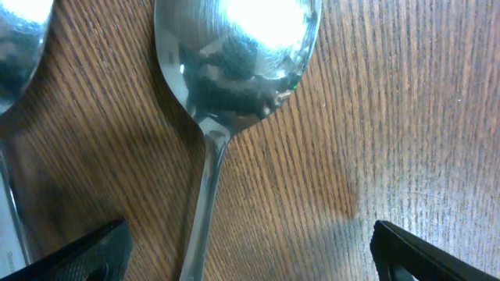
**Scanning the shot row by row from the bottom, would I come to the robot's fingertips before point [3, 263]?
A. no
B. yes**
A

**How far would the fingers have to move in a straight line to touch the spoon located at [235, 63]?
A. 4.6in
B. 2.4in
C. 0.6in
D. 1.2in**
B

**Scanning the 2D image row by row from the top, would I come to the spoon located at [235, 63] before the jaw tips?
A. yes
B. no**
A

